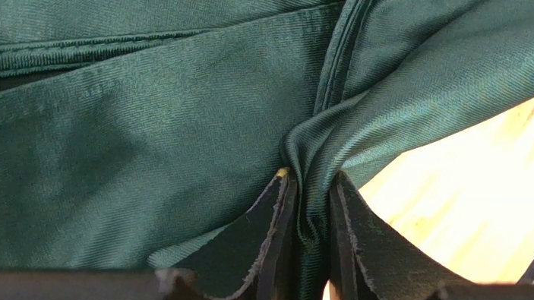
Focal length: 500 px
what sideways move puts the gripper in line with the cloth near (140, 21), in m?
0.048 to the left
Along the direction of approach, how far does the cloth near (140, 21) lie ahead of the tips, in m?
0.028
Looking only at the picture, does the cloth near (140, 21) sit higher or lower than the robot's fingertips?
higher
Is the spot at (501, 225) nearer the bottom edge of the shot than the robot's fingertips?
yes
